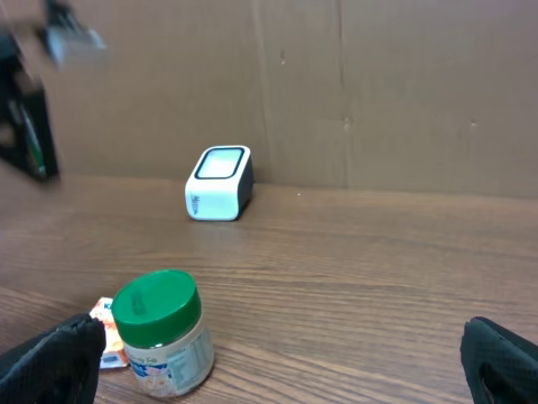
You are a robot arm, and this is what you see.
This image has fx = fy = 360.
Euclidean distance to the jar from fingertips:
20.7 centimetres
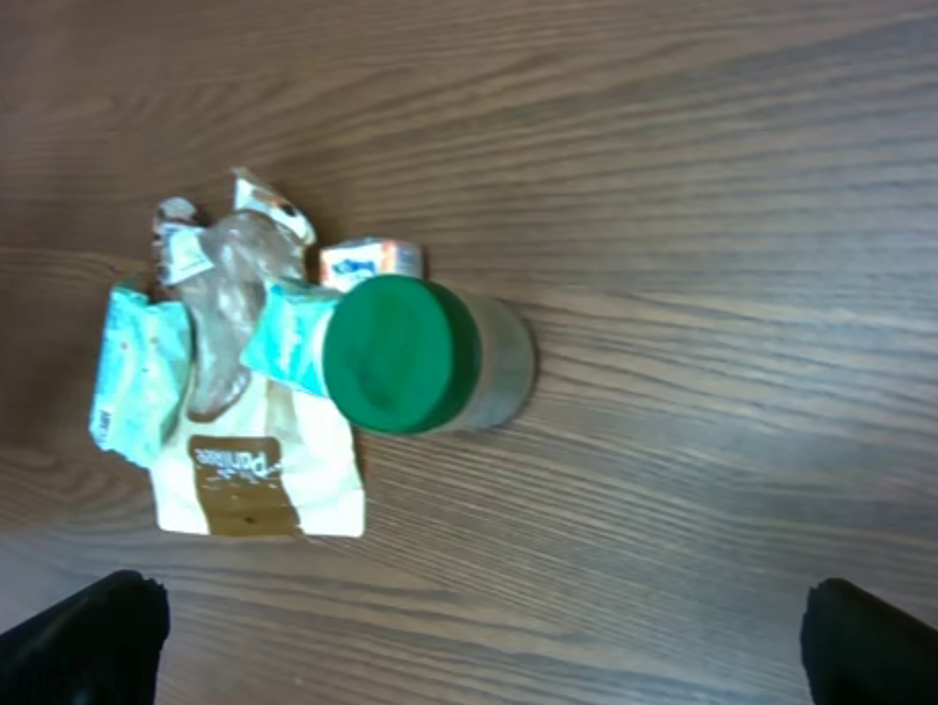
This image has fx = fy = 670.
Euclidean distance to the jar at pixel <427, 345> from fingertips:
17.4 centimetres
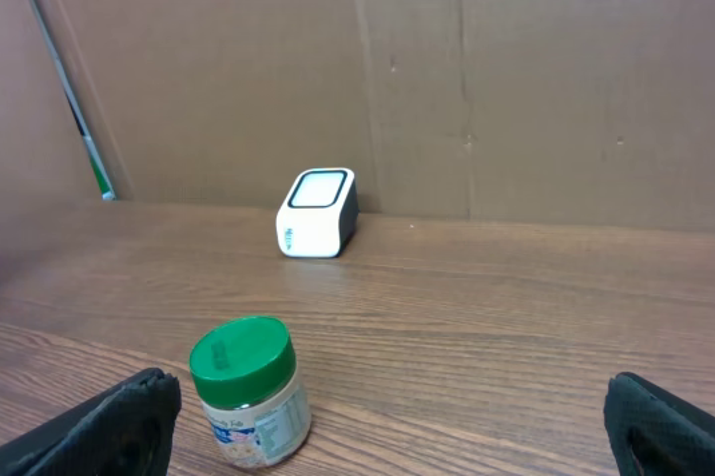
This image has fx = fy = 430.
Euclidean distance to the jar at pixel <245, 368> from fingertips:
20.0 centimetres
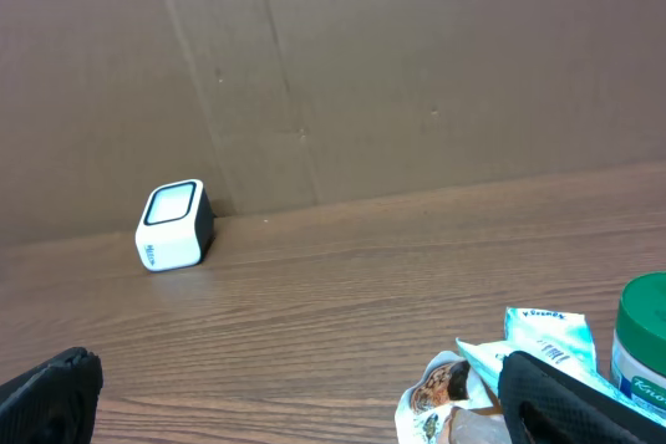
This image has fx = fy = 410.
Euclidean distance to the green lid from fingertips:
21.9 centimetres
